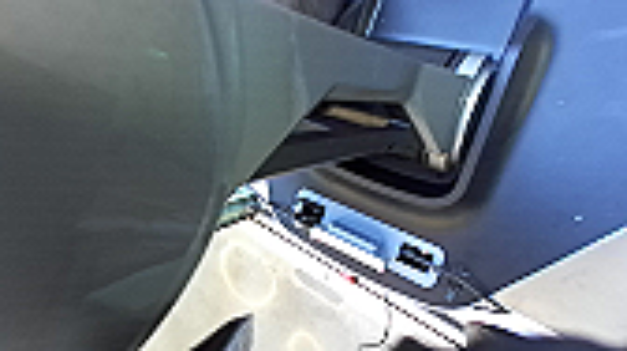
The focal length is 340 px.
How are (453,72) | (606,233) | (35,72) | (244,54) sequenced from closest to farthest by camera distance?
(35,72)
(244,54)
(453,72)
(606,233)

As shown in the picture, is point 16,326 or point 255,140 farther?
point 255,140

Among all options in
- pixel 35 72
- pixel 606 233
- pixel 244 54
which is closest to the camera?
pixel 35 72

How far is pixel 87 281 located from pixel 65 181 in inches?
0.93

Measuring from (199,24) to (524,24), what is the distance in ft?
1.15

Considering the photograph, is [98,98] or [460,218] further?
[460,218]

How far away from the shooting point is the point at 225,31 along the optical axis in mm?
95

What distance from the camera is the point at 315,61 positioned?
14.7 centimetres

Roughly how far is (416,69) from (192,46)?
7.86 inches

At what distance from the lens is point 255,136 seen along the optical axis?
0.422 ft

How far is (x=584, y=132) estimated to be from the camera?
0.32 metres

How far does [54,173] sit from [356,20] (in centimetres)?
44.8

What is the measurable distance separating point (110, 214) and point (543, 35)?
39.1 cm

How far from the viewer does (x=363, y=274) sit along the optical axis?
0.46 m

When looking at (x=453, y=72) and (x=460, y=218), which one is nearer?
(x=453, y=72)

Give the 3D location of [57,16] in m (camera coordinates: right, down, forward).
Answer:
(-0.046, -0.029, 0.060)

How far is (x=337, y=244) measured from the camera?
18.17 inches

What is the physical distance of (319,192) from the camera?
0.51 metres

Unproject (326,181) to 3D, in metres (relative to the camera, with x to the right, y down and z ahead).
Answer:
(0.020, 0.008, 0.496)

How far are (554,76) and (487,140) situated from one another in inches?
3.22

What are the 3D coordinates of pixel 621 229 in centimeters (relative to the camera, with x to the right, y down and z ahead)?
(28.3, 5.0, 30.9)

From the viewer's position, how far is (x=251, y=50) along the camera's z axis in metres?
0.11

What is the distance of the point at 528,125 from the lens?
1.110ft
